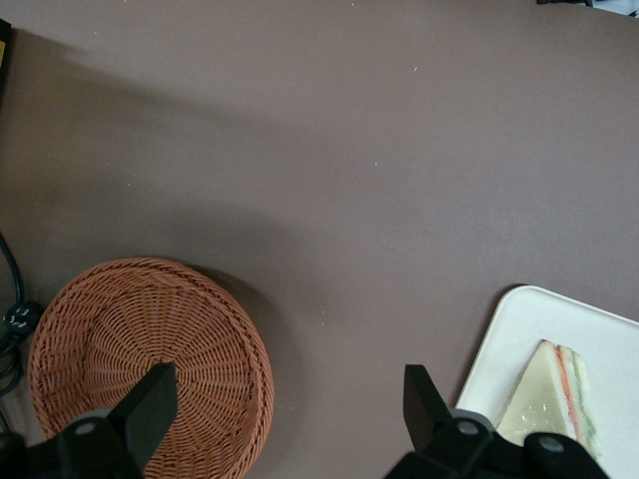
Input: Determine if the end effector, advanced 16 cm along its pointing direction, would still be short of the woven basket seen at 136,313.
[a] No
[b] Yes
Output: [b]
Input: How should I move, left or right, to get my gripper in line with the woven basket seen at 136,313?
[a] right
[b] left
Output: [b]
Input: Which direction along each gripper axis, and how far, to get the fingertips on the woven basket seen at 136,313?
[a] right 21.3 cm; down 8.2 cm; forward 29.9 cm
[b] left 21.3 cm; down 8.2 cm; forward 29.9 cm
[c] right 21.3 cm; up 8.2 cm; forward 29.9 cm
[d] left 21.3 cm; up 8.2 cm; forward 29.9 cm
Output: [b]
